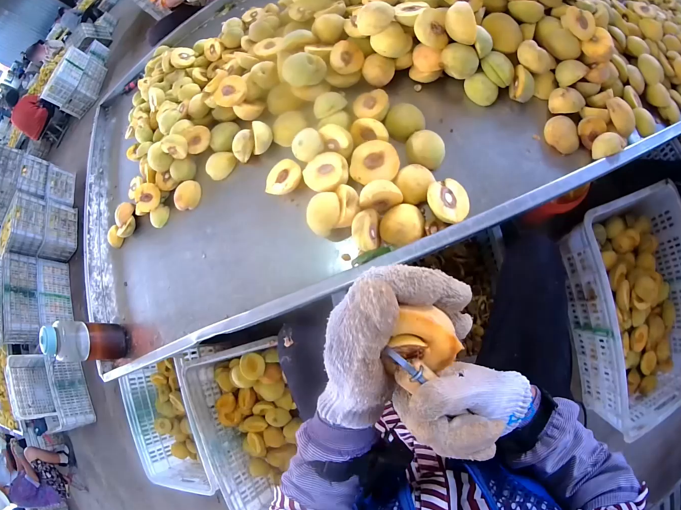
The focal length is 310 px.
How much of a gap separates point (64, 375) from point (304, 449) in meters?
1.864

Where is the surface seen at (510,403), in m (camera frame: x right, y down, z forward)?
(0.140, 0.118, 0.203)

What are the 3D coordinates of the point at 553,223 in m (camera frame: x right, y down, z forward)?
(0.550, -0.088, 0.660)

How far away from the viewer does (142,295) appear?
0.636m

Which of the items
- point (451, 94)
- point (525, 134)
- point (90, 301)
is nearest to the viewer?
point (525, 134)

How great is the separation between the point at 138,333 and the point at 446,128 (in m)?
0.807

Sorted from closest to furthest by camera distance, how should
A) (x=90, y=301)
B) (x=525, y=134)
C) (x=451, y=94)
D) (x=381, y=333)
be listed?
(x=381, y=333)
(x=525, y=134)
(x=451, y=94)
(x=90, y=301)

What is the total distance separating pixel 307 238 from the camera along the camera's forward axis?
53.9 cm

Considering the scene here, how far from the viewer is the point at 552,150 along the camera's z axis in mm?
410

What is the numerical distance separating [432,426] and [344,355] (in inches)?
3.19

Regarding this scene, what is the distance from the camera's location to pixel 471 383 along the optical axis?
19.1 cm

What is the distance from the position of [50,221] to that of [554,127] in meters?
2.412

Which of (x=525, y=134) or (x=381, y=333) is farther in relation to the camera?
(x=525, y=134)

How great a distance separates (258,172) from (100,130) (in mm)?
888

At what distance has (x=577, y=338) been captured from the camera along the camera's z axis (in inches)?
25.84

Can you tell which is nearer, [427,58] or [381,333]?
[381,333]

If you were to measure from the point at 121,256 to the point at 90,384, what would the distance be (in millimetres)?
1309

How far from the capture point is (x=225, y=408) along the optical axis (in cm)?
73.3

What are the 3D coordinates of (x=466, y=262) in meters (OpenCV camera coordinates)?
(0.300, 0.015, 0.698)

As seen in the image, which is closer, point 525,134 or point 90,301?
point 525,134

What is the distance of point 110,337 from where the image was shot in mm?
609

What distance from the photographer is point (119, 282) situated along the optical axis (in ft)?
2.240

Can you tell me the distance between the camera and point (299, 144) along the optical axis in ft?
1.674
